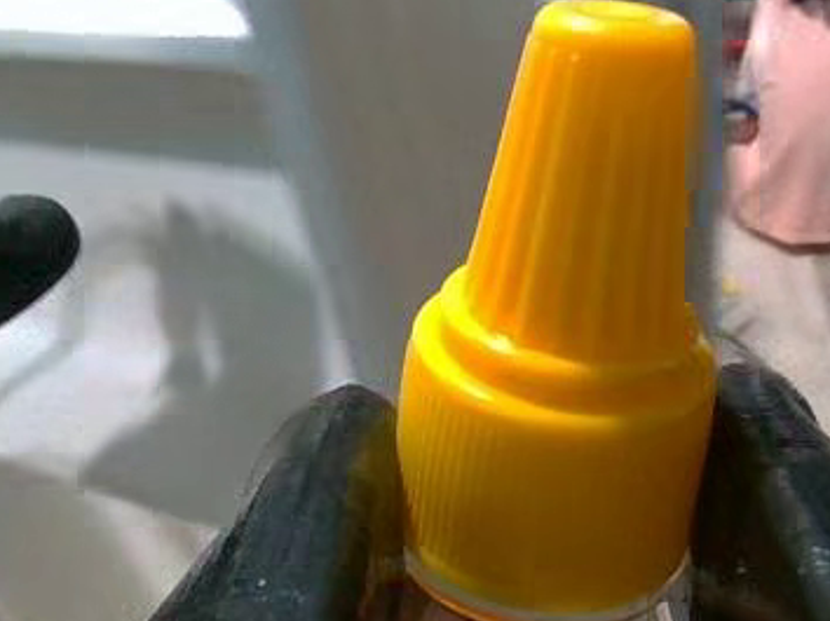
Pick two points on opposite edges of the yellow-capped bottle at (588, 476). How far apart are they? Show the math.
True span ~ 2.5 cm
Endpoints: (402, 463), (694, 484)
Apparent span = sqrt((694 - 402)**2 + (484 - 463)**2) = 293 px
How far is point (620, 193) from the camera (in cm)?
6.7
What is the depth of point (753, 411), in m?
0.083
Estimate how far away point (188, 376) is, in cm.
27.9
